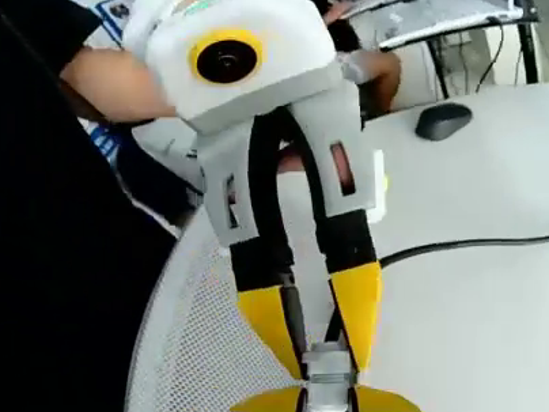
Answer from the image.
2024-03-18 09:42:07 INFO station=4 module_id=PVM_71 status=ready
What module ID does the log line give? The module ID in the log line is PVM_71.
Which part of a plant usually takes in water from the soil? The roots
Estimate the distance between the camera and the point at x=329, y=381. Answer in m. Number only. 0.103
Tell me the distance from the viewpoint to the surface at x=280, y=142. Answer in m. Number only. 0.150
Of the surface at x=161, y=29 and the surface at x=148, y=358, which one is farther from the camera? surface at x=148, y=358
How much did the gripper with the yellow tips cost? Can't tell from the photo
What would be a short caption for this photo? Gripper at work over a white surface
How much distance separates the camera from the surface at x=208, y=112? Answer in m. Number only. 0.123
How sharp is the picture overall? It's rather soft and slightly blurry, with little fine detail.
